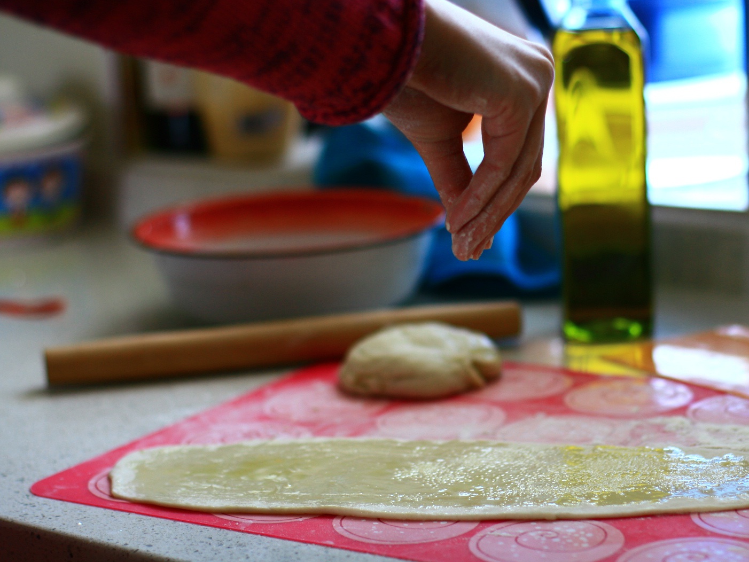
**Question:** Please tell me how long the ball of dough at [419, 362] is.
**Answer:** 9.5cm.

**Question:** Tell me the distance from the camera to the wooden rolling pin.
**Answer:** 94.0cm.

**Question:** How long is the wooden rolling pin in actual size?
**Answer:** 30.2cm.

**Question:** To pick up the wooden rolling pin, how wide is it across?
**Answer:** 2.6cm.

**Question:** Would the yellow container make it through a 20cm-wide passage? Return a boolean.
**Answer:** True

